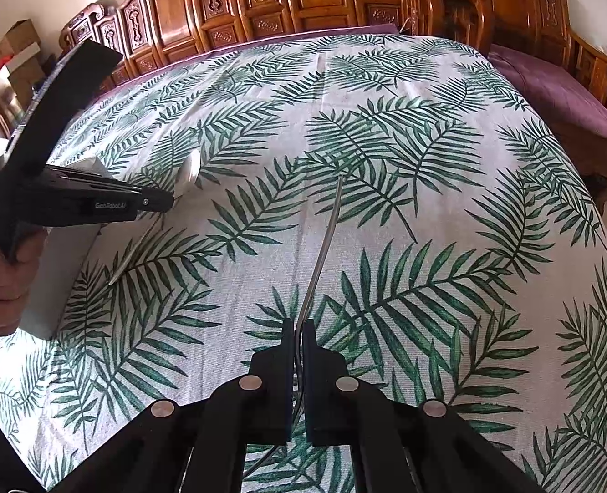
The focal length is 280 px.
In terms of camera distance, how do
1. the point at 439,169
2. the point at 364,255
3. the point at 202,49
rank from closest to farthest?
the point at 364,255 → the point at 439,169 → the point at 202,49

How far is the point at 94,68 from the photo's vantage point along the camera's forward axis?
3.71 inches

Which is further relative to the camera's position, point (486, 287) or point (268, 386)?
point (486, 287)

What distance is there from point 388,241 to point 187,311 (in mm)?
145

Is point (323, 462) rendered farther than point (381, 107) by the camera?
No

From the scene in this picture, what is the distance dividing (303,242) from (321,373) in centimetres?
11.7

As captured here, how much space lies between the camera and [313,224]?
7.90 inches

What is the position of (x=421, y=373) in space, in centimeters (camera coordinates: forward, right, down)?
(13.2, 6.5, 6.8)

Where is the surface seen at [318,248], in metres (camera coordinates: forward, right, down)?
(0.189, 0.010, 0.001)

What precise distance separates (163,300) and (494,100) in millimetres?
434

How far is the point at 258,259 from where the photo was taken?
19.1 cm

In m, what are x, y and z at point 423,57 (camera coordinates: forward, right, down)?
(0.365, 0.204, -0.324)

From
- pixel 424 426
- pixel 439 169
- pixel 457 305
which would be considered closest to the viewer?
pixel 424 426

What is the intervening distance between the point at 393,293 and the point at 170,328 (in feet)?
0.49

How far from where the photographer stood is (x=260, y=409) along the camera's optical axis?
69 millimetres

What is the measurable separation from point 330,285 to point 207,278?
8.6cm

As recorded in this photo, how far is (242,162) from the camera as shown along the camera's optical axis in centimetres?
25.7

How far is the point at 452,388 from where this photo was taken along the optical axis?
12.3 cm

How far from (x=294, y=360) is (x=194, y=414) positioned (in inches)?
1.64

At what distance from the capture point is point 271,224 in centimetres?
20.7

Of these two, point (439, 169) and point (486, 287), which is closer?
point (486, 287)

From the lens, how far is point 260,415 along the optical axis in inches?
2.65

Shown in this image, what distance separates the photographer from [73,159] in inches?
16.10
